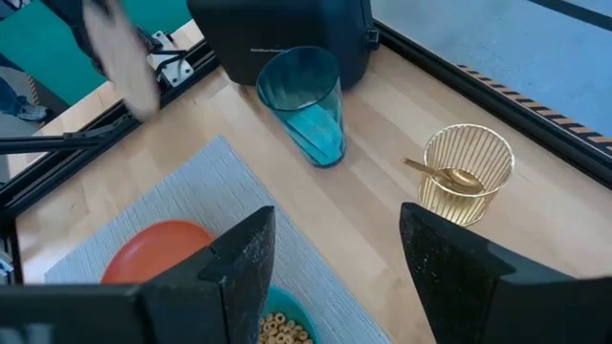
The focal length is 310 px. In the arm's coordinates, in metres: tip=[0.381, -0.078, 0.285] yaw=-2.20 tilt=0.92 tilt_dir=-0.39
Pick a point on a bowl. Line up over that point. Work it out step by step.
Bowl: at (281, 301)
Where the gripper would land: (390, 310)
Error right in the picture ≈ -0.111 m
Error up in the picture ≈ 0.007 m
Picture right, in the arm's axes = (cos(yaw), sin(yaw)) = (cos(-2.20), sin(-2.20)) = (-0.589, -0.808)
Picture up, in the arm's axes = (-sin(yaw), cos(yaw)) = (0.808, -0.589)
Move = error right × picture right + error up × picture up = -0.111 × (-0.589, -0.808) + 0.007 × (0.808, -0.589) = (0.071, 0.086) m
Goal = tip + move = (0.381, -0.078) + (0.071, 0.086) = (0.452, 0.008) m
Length of the move = √(0.071² + 0.086²) = 0.112 m
Lined up before moving (within 0.02 m)? 0.112 ≥ 0.02, so no
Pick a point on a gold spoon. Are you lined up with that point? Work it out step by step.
Gold spoon: at (462, 182)
Where the gripper would land: (390, 310)
Error right in the picture ≈ 0.099 m
Error up in the picture ≈ 0.127 m
Picture right, in the arm's axes = (cos(yaw), sin(yaw)) = (cos(-2.20), sin(-2.20)) = (-0.589, -0.808)
Picture up, in the arm's axes = (-sin(yaw), cos(yaw)) = (0.808, -0.589)
Move = error right × picture right + error up × picture up = 0.099 × (-0.589, -0.808) + 0.127 × (0.808, -0.589) = (0.044, -0.155) m
Goal = tip + move = (0.381, -0.078) + (0.044, -0.155) = (0.425, -0.233) m
Length of the move = √(0.044² + (-0.155)²) = 0.161 m
Lined up (within 0.02 m)? 0.161 ≥ 0.02, so no
